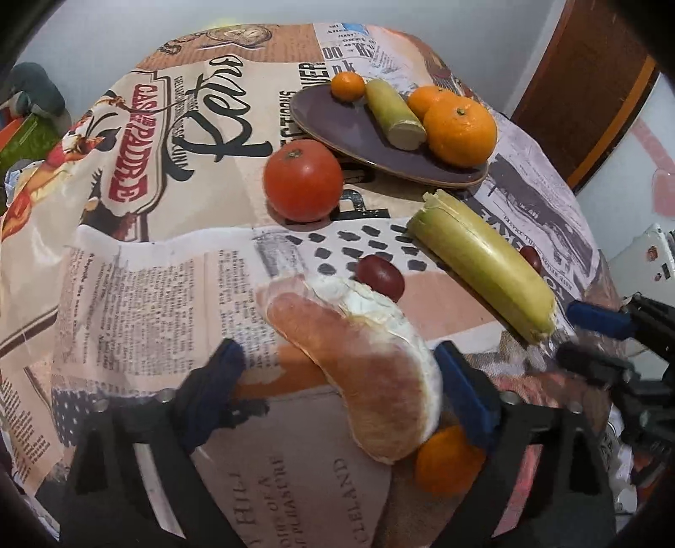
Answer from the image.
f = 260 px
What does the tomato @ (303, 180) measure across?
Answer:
4.6 cm.
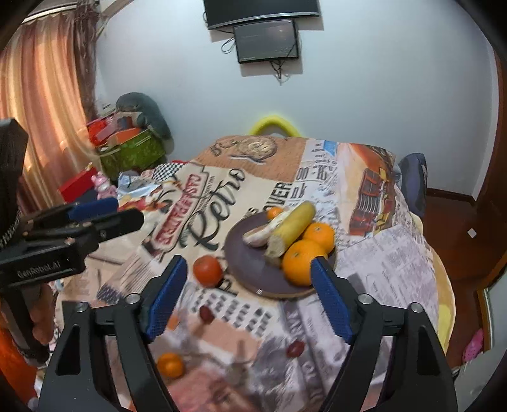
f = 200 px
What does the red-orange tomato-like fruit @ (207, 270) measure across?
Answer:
4.3 cm.
